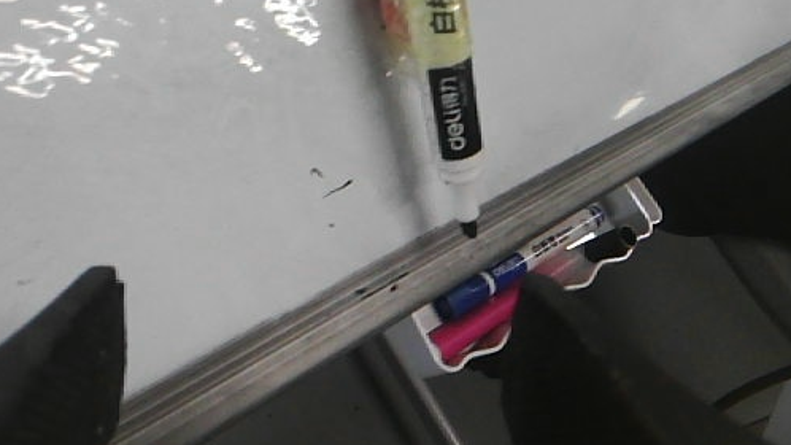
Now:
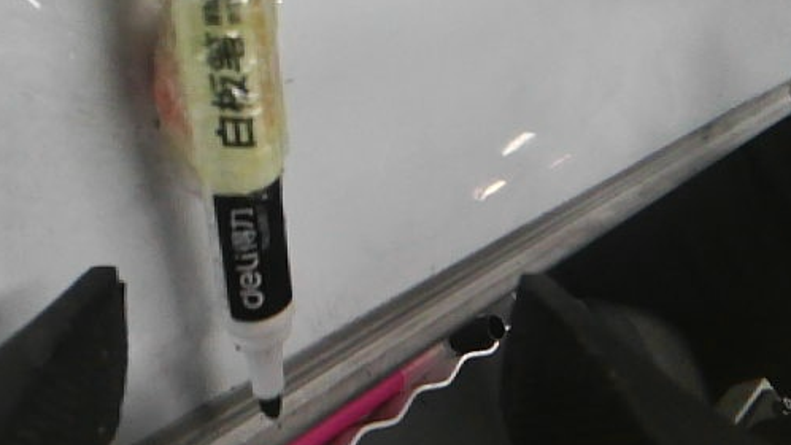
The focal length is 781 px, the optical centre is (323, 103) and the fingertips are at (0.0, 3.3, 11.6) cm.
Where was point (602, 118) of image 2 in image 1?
[712, 25]
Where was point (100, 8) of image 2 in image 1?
out of view
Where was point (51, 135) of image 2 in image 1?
[317, 40]
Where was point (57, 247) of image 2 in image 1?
[325, 115]
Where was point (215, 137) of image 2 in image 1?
[429, 27]
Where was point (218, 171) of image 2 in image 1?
[432, 51]
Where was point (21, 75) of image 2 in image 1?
out of view
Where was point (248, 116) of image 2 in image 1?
[451, 11]
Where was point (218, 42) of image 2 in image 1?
out of view
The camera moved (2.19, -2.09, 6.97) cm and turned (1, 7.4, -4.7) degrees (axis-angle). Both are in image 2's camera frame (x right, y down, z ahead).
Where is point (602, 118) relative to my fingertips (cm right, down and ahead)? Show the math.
In image 1: (712, 25)
Lens distortion: small
With the camera's turn undone = (712, 25) rotated by (-1, -7.4, 4.7) degrees = (597, 69)
Parallax in y = 69 - 118 = -49 px
Pixels from centre = 69 - 103 = -34 px
Depth = (focal length * move down - pixels from centre * move ahead) / parallax = (781 * (-2.09) - (-34) * 6.97) / (-49) = (-1632.29 - (-236.98)) / (-49) = -1395.31 / (-49) = 28.5 cm
Right of the camera = (x - centre x) * depth / focal length = (602 - 323) * 28.5 / 781 = 10.2 cm
Down from the camera = (y - centre y) * depth / focal length = (118 - 103) * 28.5 / 781 = 0.5 cm
From the fingertips = (right, down, depth) - fingertips = (10.2, 0.5, 28.5) - (0.0, 3.3, 11.6) = (10.2, -2.8, 16.9) cm
Between the fingers? no
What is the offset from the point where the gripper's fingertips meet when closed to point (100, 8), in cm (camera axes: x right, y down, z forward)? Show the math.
In image 1: out of view, so can't triangulate
Depth ~ 14.5 cm
Right of the camera = (x - centre x) * depth / focal length = (100 - 323) * 14.5 / 781 = -4.1 cm
Down from the camera = (y - centre y) * depth / focal length = (8 - 103) * 14.5 / 781 = -1.8 cm
From the fingertips = (right, down, depth) - fingertips = (-4.1, -1.8, 14.5) - (0.0, 3.3, 11.6) = (-4.1, -5.1, 2.9) cm
Between the fingers? no
